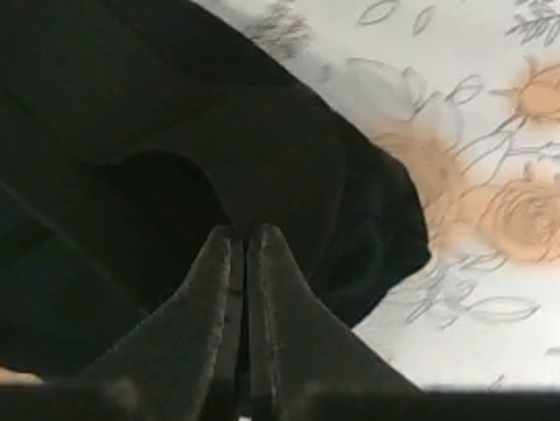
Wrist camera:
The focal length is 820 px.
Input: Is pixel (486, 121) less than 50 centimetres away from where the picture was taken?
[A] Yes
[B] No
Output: A
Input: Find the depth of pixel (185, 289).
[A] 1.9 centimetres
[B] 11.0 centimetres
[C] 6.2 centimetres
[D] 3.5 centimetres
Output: B
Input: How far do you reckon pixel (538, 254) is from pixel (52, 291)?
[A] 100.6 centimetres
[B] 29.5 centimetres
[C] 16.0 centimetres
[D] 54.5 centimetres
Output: C
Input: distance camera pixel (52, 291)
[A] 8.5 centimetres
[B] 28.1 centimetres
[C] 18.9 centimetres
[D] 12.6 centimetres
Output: B
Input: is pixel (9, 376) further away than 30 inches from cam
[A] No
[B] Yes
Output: A
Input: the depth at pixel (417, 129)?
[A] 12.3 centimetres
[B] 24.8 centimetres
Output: B
